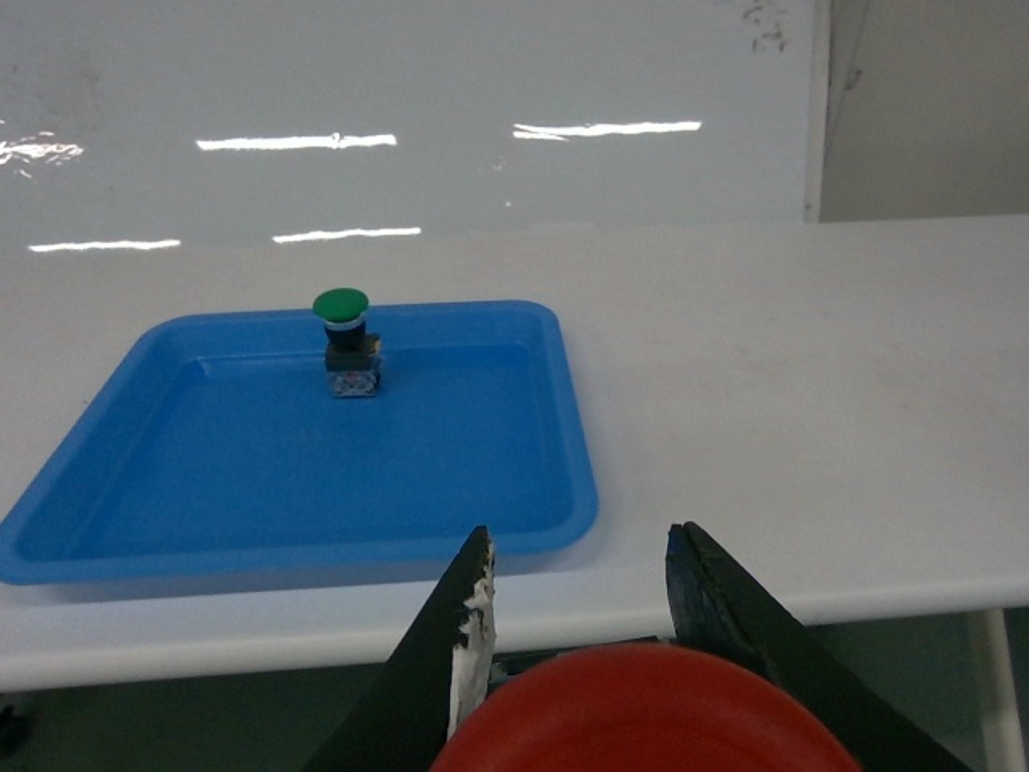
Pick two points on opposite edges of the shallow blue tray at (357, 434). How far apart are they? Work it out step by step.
Physical size ≈ 31.9 cm
Opposite edges: (54, 454), (579, 421)
Size in the image = √((579 - 54)² + (454 - 421)²) = 526 px
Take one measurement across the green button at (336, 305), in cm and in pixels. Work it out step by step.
Physical size ≈ 3.6 cm
Opposite edges: (314, 305), (367, 305)
Size in the image = 367 - 314 = 53 px
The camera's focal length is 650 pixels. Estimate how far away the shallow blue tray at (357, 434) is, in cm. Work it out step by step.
Depth = focal length · physical size / size in the image = 650 · 31.9 / 526 = 39.4 cm
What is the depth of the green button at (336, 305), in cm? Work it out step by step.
Depth = focal length · physical size / size in the image = 650 · 3.6 / 53 = 44.2 cm
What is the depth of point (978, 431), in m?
0.454
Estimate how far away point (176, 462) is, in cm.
42.4
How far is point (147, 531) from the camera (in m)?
0.380
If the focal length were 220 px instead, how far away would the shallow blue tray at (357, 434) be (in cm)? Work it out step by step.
Depth = focal length · physical size / size in the image = 220 · 31.9 / 526 = 13.3 cm
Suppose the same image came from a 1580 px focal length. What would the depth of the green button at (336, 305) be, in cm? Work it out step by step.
Depth = focal length · physical size / size in the image = 1580 · 3.6 / 53 = 107.3 cm
